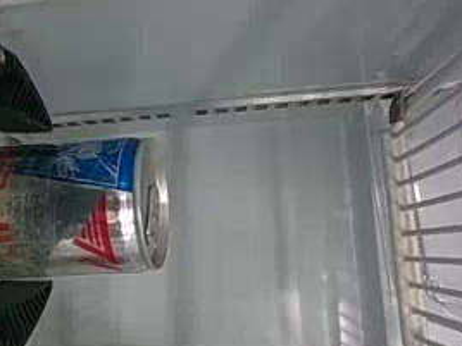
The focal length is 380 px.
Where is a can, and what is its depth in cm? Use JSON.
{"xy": [31, 210], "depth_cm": 12.8}
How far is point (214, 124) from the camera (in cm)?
29.0
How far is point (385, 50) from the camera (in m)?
0.200
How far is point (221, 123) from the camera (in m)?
0.288
